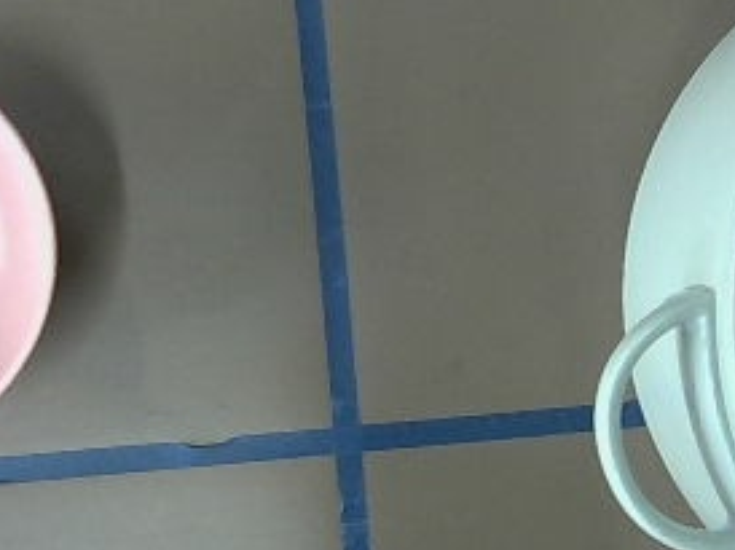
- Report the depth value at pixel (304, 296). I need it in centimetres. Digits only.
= 43.8
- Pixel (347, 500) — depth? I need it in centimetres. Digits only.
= 44.1
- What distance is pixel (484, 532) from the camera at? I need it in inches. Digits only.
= 17.4
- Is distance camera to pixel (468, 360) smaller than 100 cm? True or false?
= true
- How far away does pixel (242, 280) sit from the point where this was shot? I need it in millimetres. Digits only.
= 437
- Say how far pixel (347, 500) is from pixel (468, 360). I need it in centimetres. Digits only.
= 6.6
